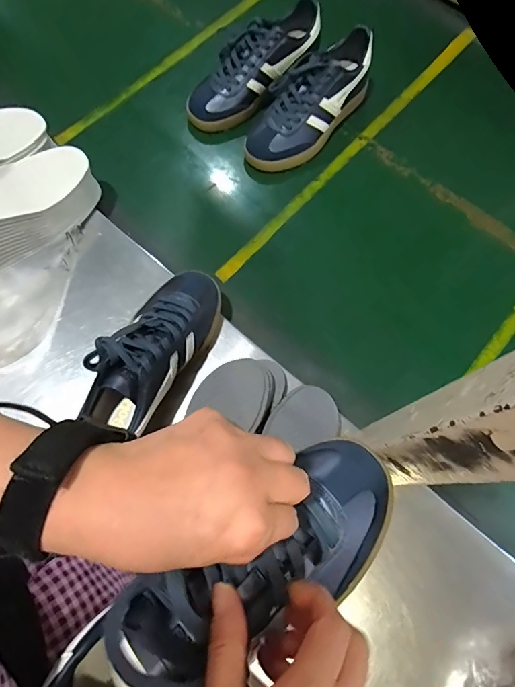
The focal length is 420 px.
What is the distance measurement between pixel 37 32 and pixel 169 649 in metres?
0.989

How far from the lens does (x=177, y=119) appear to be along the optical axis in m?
0.678

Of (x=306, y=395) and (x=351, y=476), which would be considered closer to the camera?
(x=351, y=476)

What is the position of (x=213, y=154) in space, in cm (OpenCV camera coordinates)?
(-7.1, -30.5, 67.4)

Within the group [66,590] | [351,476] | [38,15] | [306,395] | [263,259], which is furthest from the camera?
[38,15]

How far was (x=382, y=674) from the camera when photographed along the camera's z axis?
1.477 ft

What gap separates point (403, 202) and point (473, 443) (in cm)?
47.7

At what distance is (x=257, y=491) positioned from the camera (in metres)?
0.192

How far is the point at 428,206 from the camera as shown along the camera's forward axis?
572 mm

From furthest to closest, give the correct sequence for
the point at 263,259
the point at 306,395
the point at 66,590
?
the point at 263,259, the point at 306,395, the point at 66,590

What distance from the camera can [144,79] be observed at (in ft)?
2.317

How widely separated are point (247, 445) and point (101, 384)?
267mm

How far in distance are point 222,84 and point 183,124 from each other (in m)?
0.086

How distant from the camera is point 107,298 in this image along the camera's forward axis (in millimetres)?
548

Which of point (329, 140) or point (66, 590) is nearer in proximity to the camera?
point (66, 590)

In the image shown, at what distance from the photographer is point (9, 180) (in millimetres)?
517

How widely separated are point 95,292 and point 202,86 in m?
0.369

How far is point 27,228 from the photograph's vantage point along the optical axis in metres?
0.514

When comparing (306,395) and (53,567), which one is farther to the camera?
(306,395)

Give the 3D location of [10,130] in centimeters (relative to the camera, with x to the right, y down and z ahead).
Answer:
(-32.4, -27.9, 54.8)

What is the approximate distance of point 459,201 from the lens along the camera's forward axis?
2.173 ft

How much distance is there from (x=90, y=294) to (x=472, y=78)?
29.69 inches

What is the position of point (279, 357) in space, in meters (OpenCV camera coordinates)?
(0.029, 0.019, 0.565)
